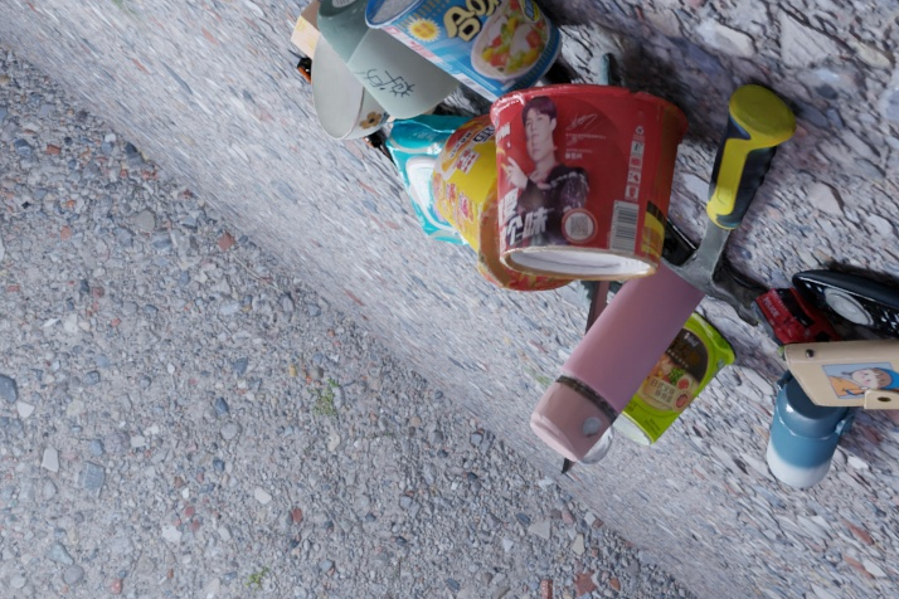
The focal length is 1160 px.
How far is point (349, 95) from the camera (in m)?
1.028
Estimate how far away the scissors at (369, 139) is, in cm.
133.5
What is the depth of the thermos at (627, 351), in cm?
101.8
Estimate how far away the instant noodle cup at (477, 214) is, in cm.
96.3
